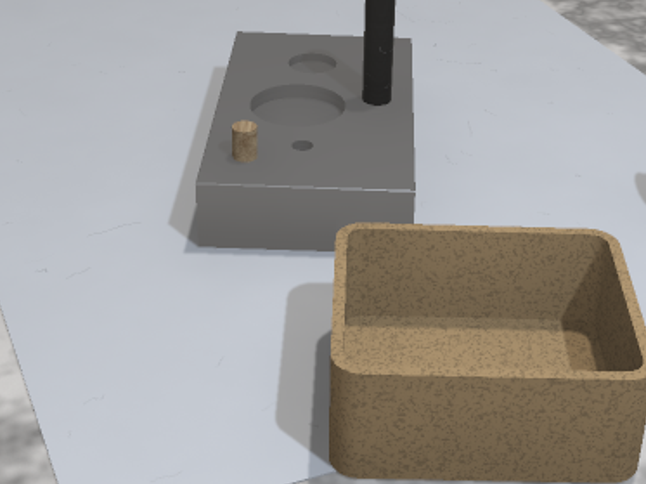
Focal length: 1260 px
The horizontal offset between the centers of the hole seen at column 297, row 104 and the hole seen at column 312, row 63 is 4.8 cm.
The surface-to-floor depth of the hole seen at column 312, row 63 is 0.4 cm.
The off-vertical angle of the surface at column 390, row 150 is 90 degrees.
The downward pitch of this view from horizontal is 33 degrees.
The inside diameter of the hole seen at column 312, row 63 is 2.4 cm.
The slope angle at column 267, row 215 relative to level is 90 degrees.
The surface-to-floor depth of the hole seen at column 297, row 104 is 0.7 cm.
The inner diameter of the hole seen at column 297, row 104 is 4.5 cm.
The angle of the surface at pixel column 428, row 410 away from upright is 0 degrees.
